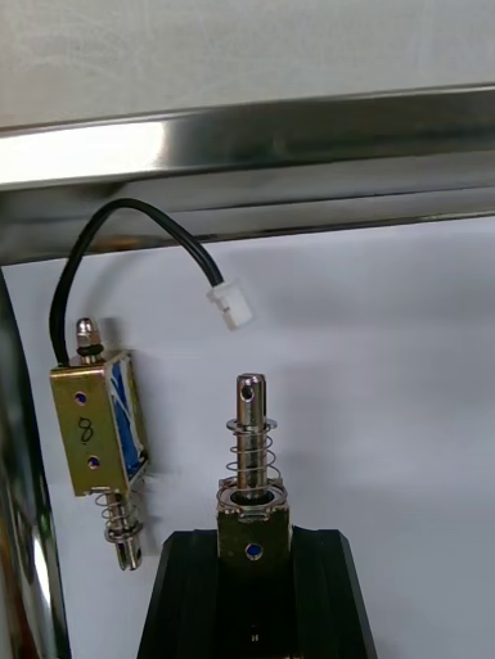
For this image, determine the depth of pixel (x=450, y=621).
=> Estimated at 13.6 cm.
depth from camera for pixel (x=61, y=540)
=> Looks like 13.3 cm.
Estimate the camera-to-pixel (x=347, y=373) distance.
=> Depth: 12.5 cm.
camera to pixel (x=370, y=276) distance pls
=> That's 12.1 cm.
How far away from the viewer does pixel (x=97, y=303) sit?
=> The camera is 12.3 cm from pixel (x=97, y=303).
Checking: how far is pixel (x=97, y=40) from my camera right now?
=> 11.5 cm.
